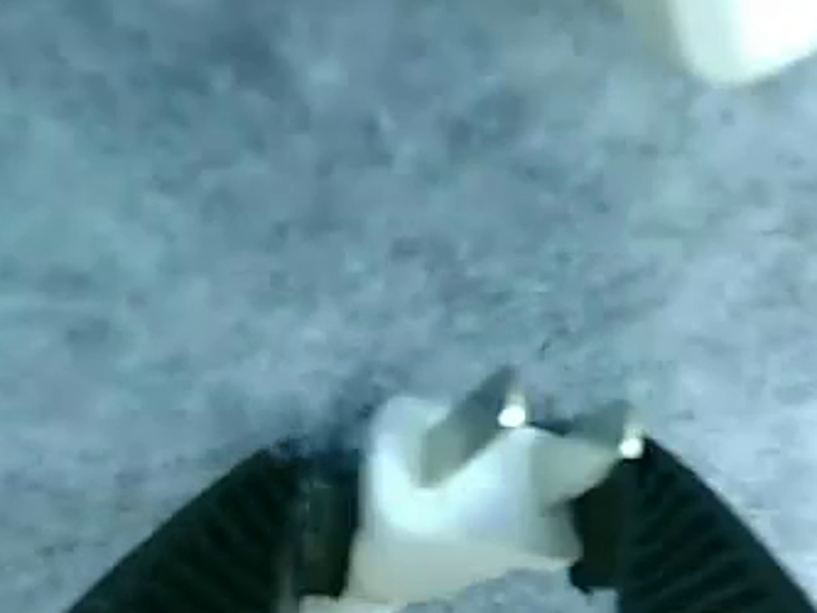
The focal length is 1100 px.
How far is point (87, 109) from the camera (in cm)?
8.5
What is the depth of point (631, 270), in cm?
10.8
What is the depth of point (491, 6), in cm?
8.5
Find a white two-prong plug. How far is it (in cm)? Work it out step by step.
Location: (469, 486)
Endpoints: (428, 400), (487, 579)
Apparent span = √((487 - 428)² + (579 - 400)²) = 188 px
Actual span ≈ 2.1 cm
Depth = focal length × actual span / apparent span = 1100 × 2.1 / 188 = 12.3 cm
